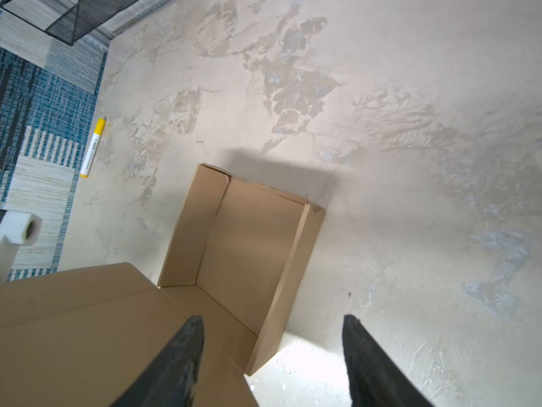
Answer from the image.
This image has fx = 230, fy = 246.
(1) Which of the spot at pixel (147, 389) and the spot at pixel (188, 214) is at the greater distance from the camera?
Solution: The spot at pixel (188, 214), by depth.
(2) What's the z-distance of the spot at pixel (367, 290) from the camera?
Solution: The depth is 214 mm.
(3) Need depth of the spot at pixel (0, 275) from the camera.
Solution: Roughly 222 mm.
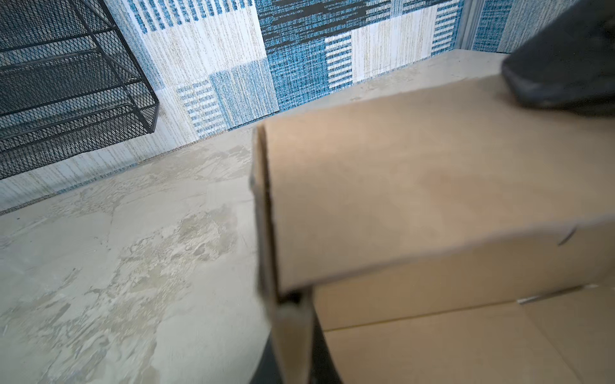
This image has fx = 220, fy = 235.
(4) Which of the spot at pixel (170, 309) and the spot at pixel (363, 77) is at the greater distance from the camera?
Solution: The spot at pixel (363, 77), by depth.
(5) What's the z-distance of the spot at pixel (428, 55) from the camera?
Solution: The depth is 596 mm.
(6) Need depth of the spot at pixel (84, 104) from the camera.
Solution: Roughly 364 mm.
